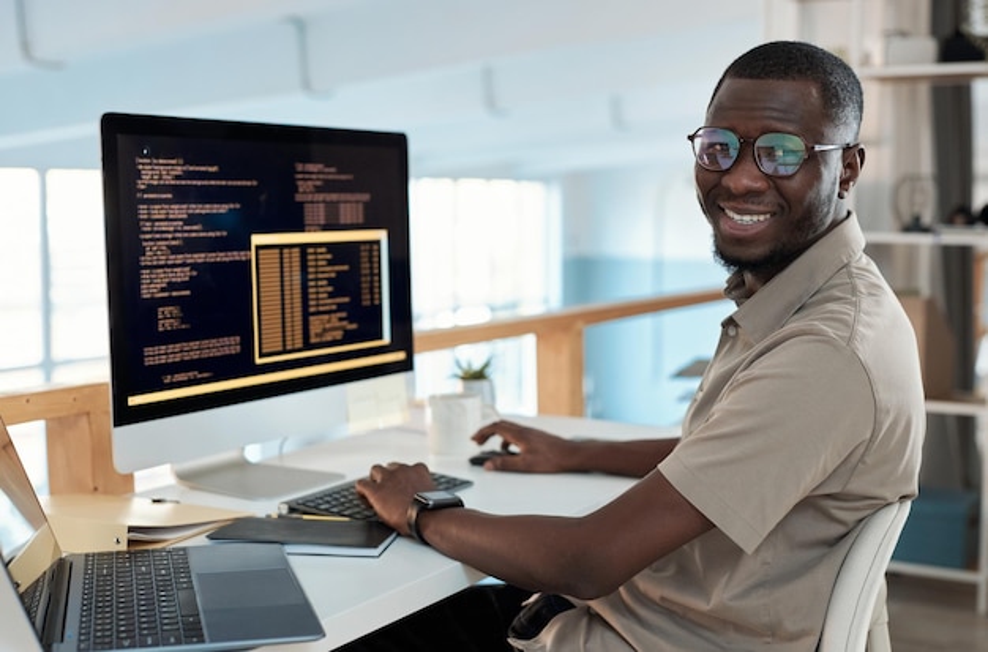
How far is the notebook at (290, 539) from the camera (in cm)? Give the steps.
Endpoints: (211, 532), (393, 540)
True size ≈ 22.7 cm
Size in the image = √((393 - 211)² + (540 - 532)²) = 182 px
Focal length ≈ 1240 px
Distance = focal length · true size / size in the image = 1240 · 22.7 / 182 = 154.7 cm
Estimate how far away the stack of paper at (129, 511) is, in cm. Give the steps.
Endpoints: (47, 517), (250, 513)
True size ≈ 25.3 cm
Size in the image = √((250 - 47)² + (517 - 513)²) = 203 px
Distance = focal length · true size / size in the image = 1240 · 25.3 / 203 = 154.5 cm
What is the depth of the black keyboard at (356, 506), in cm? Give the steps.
Endpoints: (279, 505), (468, 488)
True size ≈ 25.4 cm
Size in the image = √((468 - 279)² + (505 - 488)²) = 190 px
Distance = focal length · true size / size in the image = 1240 · 25.4 / 190 = 165.8 cm
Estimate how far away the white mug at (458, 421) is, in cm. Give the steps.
Endpoints: (455, 393), (455, 457)
True size ≈ 10.6 cm
Size in the image = 457 - 393 = 64 px
Distance = focal length · true size / size in the image = 1240 · 10.6 / 64 = 205.4 cm
